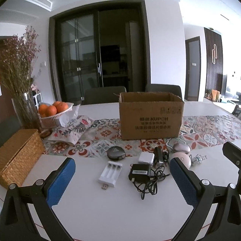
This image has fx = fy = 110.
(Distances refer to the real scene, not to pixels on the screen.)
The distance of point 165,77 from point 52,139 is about 164.4 cm.
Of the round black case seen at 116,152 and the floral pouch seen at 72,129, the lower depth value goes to the round black case.
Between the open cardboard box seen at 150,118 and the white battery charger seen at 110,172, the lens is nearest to the white battery charger.
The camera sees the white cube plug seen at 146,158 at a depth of 30.1 cm.
